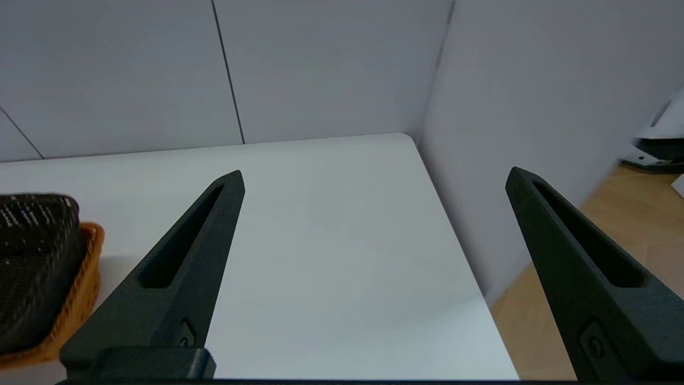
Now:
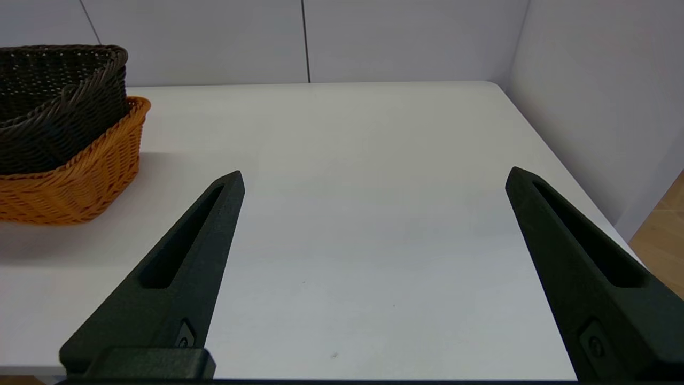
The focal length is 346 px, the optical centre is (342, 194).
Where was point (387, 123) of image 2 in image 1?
[319, 196]
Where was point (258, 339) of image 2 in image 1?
out of view
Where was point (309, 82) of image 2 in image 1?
[243, 143]
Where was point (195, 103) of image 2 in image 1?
[133, 177]
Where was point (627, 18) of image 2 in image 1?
[494, 143]
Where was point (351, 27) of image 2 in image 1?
[279, 96]
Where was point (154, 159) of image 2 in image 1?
[111, 263]
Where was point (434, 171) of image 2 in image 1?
[360, 255]
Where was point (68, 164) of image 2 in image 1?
[50, 333]
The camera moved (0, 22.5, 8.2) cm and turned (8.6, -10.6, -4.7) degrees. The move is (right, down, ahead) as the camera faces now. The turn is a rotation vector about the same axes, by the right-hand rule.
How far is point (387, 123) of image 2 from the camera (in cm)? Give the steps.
In image 1: (319, 196)
Lens distortion: small
Corrected for the turn = (319, 196) rotated by (-8.6, 10.6, 4.7) degrees = (381, 249)
Disparity in y = 249 - 123 = 126 px
Pixels from centre = 249 - 194 = 55 px
Depth = (focal length × move down - pixels from centre × move ahead) / disparity = (346 × 22.5 - 55 × 8.2) / 126 = (7785 - 451) / 126 = 7334 / 126 = 58.2 cm
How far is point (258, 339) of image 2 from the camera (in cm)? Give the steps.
In image 1: out of view, so can't triangulate
Depth by eye ≈ 28.3 cm
